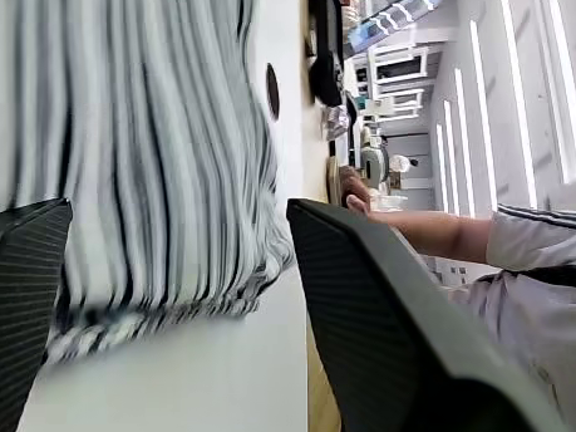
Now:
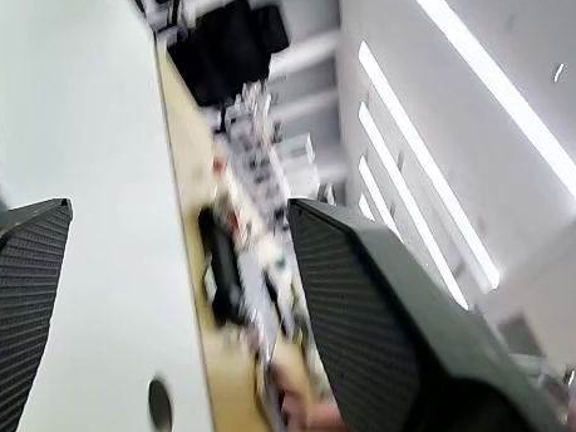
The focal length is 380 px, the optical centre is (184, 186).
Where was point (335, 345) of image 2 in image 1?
on the gripper
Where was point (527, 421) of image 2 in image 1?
on the gripper
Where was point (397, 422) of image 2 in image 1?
on the gripper
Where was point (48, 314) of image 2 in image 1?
on the gripper
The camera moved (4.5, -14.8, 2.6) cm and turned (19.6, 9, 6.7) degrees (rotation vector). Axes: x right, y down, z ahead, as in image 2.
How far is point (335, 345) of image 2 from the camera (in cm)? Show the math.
Match in image 1: it moves with the camera, so can't triangulate
Depth ~ 7.7 cm
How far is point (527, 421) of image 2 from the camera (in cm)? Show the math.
Match in image 1: it moves with the camera, so can't triangulate
Depth ~ 4.3 cm
